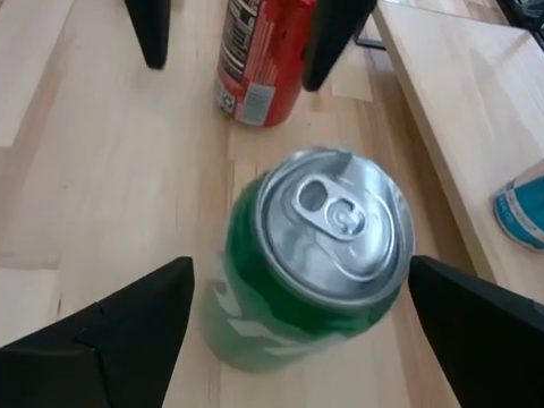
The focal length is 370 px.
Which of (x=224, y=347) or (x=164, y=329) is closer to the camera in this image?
(x=164, y=329)

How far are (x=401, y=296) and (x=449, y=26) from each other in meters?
0.278

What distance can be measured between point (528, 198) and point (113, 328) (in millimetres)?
244

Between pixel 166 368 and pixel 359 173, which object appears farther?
pixel 359 173

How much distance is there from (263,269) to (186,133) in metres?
0.191

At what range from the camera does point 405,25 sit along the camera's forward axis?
0.339 metres

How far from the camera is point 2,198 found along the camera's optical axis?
0.695 ft

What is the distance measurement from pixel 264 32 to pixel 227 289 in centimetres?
15.7

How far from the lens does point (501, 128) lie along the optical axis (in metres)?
0.296

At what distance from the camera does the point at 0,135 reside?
23.2 centimetres

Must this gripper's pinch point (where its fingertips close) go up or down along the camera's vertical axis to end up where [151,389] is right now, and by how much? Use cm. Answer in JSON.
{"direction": "down", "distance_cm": 2.1}

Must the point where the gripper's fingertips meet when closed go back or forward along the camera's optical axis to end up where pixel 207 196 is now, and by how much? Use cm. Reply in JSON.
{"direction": "forward", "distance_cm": 13.9}

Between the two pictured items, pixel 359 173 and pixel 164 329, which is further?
pixel 359 173

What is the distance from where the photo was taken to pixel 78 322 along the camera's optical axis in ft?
0.218

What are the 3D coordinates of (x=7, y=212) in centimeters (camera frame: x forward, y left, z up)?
(20.9, 15.1, -0.5)

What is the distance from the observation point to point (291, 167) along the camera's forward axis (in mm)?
115

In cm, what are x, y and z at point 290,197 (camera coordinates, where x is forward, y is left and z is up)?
(10.9, -0.6, 0.2)

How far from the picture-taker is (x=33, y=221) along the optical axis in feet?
0.690

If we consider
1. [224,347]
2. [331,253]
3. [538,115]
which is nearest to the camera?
[331,253]

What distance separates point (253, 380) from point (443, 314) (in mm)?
139

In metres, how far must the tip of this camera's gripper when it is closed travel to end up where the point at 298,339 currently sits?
0.023

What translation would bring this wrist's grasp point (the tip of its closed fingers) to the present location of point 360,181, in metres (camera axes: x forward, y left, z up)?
(0.008, -0.017, 0.026)

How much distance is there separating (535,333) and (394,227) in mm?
54

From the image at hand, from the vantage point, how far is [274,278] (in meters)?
0.102

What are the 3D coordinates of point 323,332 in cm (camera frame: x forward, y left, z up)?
(10.8, -1.5, -3.8)

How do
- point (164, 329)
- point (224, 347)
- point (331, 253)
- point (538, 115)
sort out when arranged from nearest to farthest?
point (164, 329), point (331, 253), point (224, 347), point (538, 115)

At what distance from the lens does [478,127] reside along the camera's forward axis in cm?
28.9
